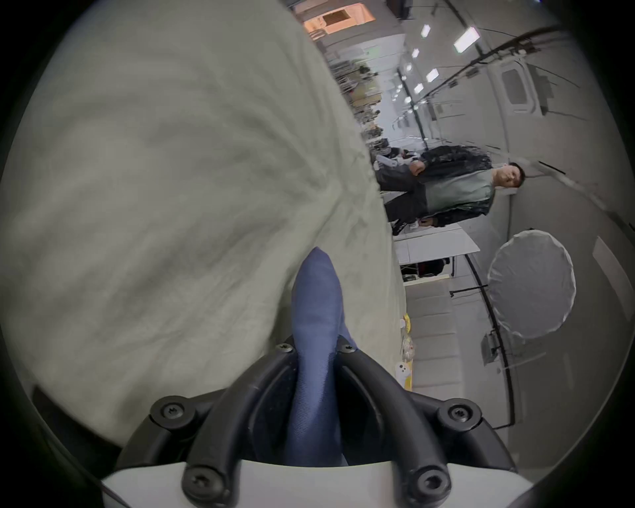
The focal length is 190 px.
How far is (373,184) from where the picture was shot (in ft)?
2.570

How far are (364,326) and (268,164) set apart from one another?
28.8 cm

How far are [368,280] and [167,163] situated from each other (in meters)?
0.370

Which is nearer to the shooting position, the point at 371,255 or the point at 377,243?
the point at 371,255

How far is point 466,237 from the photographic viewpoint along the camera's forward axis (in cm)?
269.9

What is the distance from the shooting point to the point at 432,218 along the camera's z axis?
1.188 m

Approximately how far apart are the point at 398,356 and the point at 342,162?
2.498ft

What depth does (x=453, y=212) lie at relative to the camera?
1.114 metres

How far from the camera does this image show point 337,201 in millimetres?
276

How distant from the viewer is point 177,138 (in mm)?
68

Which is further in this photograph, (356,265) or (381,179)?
(381,179)

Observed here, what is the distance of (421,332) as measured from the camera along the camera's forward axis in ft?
3.312

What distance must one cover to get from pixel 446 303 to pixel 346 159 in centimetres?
120.5

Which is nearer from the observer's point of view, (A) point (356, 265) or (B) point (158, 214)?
(B) point (158, 214)

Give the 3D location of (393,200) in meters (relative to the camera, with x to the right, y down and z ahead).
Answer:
(0.579, -0.412, 1.328)

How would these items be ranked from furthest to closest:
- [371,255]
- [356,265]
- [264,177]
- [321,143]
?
[371,255]
[356,265]
[321,143]
[264,177]

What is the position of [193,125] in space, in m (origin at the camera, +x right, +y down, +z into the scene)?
(-0.072, -0.075, 0.076)

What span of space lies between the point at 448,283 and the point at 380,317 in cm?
111.6

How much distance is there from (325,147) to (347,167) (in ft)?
0.389

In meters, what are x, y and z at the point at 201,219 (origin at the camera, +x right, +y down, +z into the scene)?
(-0.059, -0.018, 0.084)

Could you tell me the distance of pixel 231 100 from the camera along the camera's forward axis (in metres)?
0.101

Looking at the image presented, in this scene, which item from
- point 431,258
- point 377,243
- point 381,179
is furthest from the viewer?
point 431,258

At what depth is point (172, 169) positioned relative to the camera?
68mm
